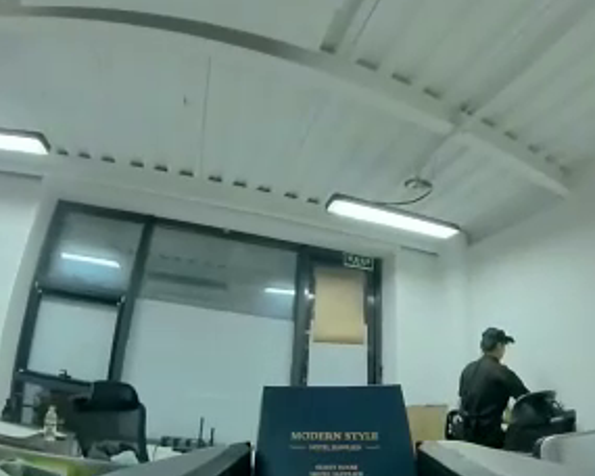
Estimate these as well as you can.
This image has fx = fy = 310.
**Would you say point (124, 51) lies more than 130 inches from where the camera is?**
Nope

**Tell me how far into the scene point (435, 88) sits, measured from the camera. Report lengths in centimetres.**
The camera is 196.3 centimetres from point (435, 88).

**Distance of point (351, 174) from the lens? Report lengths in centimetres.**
Close to 295.7 centimetres.

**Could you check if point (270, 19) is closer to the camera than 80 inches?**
Yep

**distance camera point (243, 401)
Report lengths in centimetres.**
279.2 centimetres from the camera.

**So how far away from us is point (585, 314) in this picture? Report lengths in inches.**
Close to 81.1 inches.

